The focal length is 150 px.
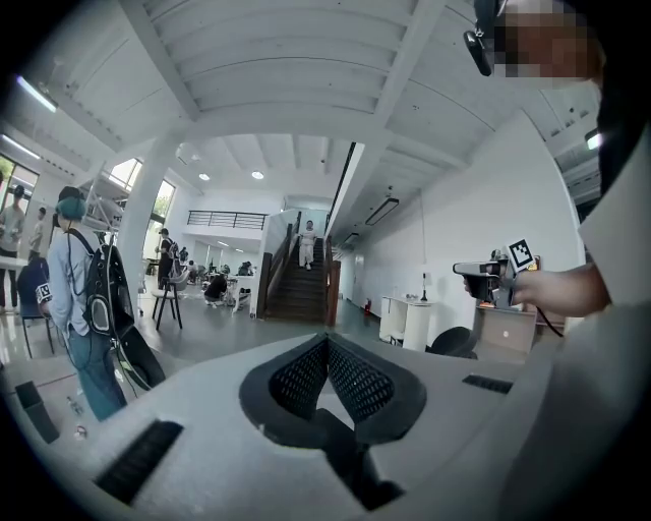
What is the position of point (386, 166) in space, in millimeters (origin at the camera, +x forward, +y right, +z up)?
(2005, 893, 1374)

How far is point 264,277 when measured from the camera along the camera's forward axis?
110.65 inches

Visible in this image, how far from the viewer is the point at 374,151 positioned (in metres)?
1.467

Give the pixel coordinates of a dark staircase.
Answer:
(304, 289)

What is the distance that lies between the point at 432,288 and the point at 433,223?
1000 millimetres

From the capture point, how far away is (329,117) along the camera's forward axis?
119.6cm

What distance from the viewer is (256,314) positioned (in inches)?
106.65

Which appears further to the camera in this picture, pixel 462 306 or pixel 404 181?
pixel 404 181

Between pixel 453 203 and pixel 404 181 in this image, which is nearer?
pixel 453 203

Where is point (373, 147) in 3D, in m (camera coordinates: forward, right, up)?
(1.410, 0.516, 1.207)

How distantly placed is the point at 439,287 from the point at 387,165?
191.5 centimetres

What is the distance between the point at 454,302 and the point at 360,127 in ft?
7.411

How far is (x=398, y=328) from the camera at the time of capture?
2141 millimetres

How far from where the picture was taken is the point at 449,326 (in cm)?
155.7

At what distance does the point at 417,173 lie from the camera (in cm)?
200.2

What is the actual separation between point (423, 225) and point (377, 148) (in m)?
1.554

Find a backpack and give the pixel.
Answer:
(87, 304)

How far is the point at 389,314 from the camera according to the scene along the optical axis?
2281 mm
